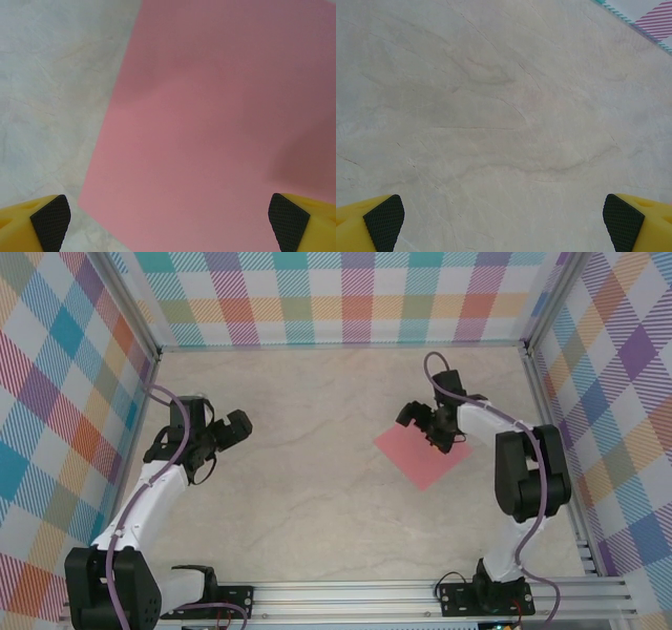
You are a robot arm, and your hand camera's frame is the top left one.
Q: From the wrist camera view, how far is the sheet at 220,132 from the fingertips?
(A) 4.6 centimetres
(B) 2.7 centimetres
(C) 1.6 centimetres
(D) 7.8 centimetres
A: A
